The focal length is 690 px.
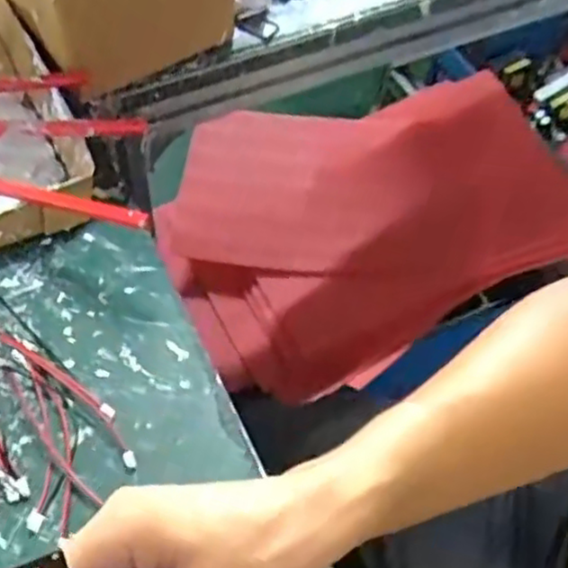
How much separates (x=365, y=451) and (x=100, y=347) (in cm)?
18.1

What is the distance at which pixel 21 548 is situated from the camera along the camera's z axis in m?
0.328

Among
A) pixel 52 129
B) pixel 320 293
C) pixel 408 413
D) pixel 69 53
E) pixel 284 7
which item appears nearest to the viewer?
pixel 408 413

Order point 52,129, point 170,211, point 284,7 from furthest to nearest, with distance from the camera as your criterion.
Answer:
point 170,211
point 284,7
point 52,129

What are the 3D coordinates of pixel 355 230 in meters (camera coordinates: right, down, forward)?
(0.095, -0.069, 1.029)

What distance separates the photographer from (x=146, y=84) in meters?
0.554

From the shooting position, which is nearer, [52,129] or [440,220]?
[52,129]

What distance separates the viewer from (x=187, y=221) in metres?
1.074

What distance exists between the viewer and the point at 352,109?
1.567 m

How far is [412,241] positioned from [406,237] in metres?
0.011

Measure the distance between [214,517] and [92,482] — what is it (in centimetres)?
13.4

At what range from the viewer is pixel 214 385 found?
39.7 cm

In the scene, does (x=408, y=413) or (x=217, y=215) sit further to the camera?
(x=217, y=215)

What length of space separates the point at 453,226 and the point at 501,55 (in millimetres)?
583

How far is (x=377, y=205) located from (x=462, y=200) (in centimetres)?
11.0

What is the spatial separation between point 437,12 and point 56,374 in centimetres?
44.0

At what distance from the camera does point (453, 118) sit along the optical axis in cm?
111.5

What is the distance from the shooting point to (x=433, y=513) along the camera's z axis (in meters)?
0.321

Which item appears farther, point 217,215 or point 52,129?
point 217,215

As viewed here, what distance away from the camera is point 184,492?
268mm

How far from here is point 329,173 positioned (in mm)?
1069

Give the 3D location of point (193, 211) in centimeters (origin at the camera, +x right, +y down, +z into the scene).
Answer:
(-14.4, -10.8, 109.0)

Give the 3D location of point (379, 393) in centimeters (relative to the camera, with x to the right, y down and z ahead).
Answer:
(11.8, 14.3, 89.5)
